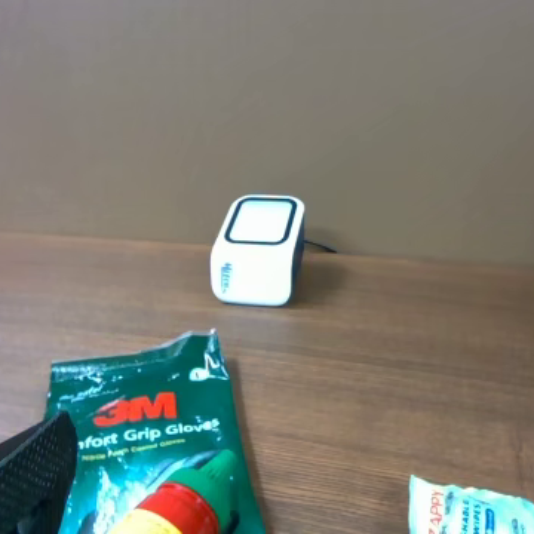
**After going 40 centimetres forward, am I still short of the teal packet at (146, 401)?**
No.

**Checking alignment with the teal packet at (146, 401): does the arm go left or right?**
Left.

